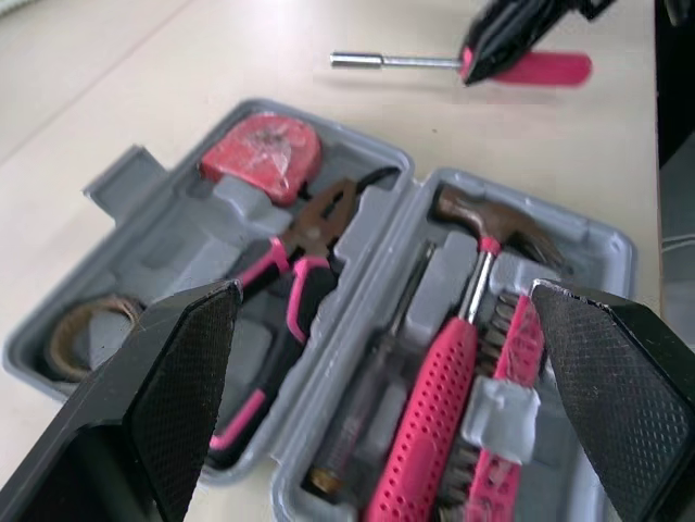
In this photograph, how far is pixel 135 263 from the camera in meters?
0.218

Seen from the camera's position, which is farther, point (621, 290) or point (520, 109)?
point (520, 109)

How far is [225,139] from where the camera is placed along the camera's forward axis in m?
0.252

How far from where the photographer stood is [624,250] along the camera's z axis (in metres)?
0.226

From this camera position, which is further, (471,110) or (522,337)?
(471,110)

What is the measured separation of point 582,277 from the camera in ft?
0.773

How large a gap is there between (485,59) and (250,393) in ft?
0.810

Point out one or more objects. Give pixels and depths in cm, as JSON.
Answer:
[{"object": "pliers", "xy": [304, 245], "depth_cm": 22.0}, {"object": "hammer", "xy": [436, 412], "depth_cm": 17.8}, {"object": "red tape measure", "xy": [261, 157], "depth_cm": 24.5}, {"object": "tape roll", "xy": [92, 326], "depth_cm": 19.7}]

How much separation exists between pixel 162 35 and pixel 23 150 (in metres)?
0.152

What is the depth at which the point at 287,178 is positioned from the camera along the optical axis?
0.239 meters

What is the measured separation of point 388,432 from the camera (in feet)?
0.593

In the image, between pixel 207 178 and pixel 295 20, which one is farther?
pixel 295 20

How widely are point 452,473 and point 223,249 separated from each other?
0.485 feet

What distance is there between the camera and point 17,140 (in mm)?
277

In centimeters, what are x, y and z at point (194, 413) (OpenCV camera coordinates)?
(-2.7, 2.6, 7.4)

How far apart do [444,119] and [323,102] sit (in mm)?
89

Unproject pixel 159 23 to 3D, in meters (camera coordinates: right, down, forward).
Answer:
(-0.163, -0.204, 0.363)

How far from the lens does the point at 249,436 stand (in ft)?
0.557
